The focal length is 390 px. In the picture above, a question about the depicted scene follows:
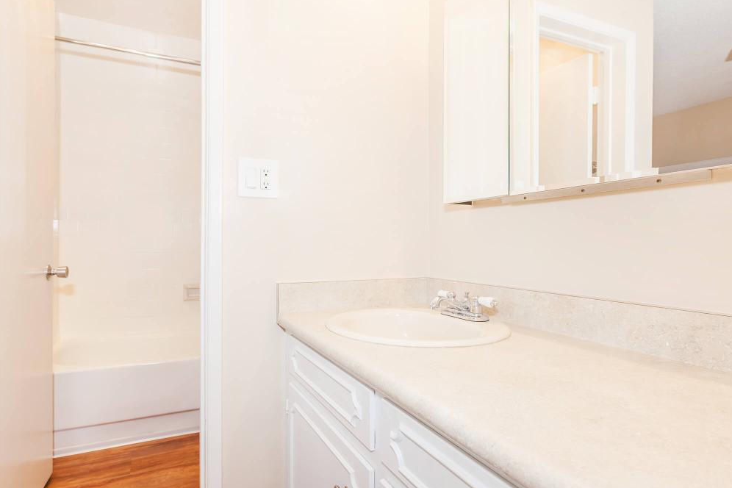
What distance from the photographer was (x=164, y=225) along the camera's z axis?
105 inches

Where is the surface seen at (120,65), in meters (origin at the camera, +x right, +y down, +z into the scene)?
(-1.65, -1.20, 2.50)

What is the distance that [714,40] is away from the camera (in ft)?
2.59

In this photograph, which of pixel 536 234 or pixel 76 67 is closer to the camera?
pixel 536 234

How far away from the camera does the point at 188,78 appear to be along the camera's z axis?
270 centimetres

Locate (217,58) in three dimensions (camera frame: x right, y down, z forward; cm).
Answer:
(-48, -60, 124)

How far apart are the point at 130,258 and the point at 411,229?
203cm

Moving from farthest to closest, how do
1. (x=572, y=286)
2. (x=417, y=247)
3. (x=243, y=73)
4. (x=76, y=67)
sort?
1. (x=76, y=67)
2. (x=417, y=247)
3. (x=243, y=73)
4. (x=572, y=286)

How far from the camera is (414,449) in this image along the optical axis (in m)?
0.68

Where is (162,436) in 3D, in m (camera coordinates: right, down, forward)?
(-1.11, 1.05, 2.06)

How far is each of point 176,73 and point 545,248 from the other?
2691 mm

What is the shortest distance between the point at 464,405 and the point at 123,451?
209cm

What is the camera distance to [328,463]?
988 mm

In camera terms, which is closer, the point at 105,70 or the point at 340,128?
the point at 340,128

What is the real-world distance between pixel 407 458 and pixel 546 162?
2.77 ft

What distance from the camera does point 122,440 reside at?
1.97 m

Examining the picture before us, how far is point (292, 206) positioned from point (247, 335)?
46 centimetres

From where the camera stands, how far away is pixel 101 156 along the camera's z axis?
8.08ft

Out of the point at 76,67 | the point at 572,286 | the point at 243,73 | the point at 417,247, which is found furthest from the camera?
the point at 76,67

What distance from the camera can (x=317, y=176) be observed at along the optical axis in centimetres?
140

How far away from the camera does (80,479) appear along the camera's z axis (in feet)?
5.48

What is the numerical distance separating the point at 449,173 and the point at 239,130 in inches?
29.8

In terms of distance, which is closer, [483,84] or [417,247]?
[483,84]
